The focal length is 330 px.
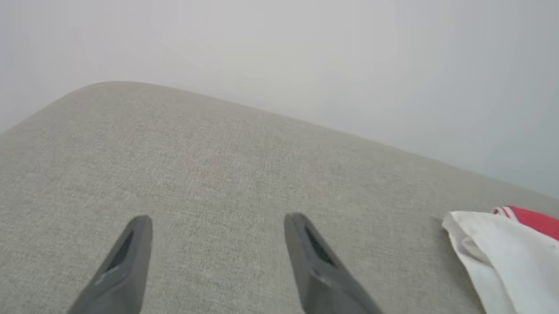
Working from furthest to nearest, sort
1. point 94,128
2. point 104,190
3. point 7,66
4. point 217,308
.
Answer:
1. point 7,66
2. point 94,128
3. point 104,190
4. point 217,308

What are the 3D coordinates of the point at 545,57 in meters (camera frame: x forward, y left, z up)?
(0.561, -0.391, 0.147)

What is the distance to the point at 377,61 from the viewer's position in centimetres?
56.4

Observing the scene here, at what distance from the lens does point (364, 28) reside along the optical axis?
54.1cm

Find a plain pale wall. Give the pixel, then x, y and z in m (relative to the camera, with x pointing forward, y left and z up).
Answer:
[222, 8], at (0.530, 0.090, 0.234)

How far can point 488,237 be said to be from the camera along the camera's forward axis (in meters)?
0.268

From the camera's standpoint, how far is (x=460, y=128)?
0.614 m

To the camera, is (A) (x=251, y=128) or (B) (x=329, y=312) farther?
(A) (x=251, y=128)

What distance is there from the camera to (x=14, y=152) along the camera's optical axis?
26.2 cm

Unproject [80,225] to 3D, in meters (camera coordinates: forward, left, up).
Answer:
(0.209, 0.137, -0.048)

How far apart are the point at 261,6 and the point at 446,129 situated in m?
0.368

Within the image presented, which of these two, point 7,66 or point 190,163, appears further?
point 7,66

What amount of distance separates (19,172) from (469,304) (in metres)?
0.351

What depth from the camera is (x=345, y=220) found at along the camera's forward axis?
0.926 ft

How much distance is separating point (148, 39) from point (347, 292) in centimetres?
58.7

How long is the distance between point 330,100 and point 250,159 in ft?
1.004

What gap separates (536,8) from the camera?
0.530 meters

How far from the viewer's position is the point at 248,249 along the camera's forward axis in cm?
22.9
